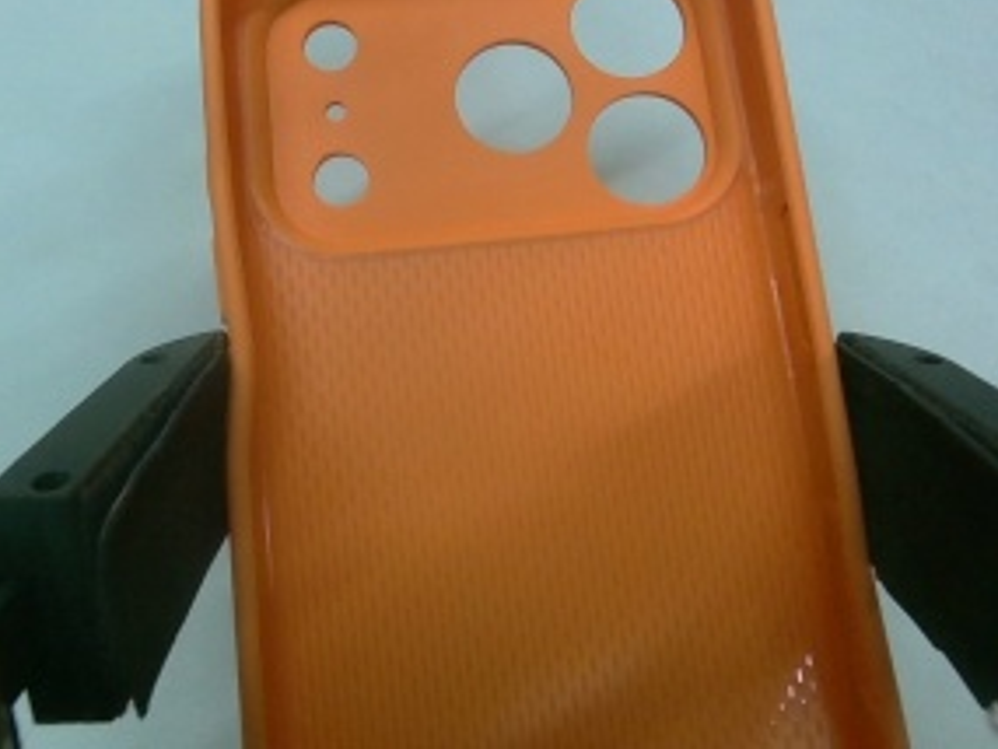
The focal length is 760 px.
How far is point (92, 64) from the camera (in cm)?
17.1
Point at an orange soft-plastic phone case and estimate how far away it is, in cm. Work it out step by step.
Pixel: (551, 554)
Edge pixels: (231, 348), (825, 314)
Size in pixels = sqrt((825 - 231)^2 + (348 - 314)^2) = 595 px
True size: about 6.8 cm
Distance from the camera = focal length * true size / size in pixels = 760 * 6.8 / 595 = 8.7 cm
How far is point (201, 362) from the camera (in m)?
0.084
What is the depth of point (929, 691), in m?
0.119
